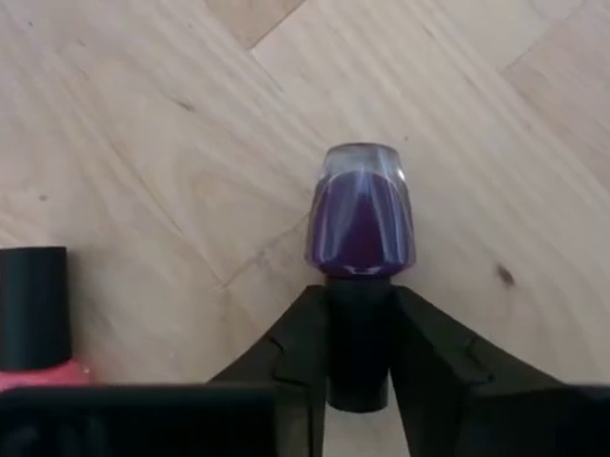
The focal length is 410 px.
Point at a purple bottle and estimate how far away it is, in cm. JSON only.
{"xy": [359, 217], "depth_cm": 8.8}
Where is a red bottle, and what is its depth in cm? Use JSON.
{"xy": [32, 333], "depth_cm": 9.6}
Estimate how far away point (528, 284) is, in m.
0.089
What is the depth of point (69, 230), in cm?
10.3
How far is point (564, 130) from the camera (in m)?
0.088
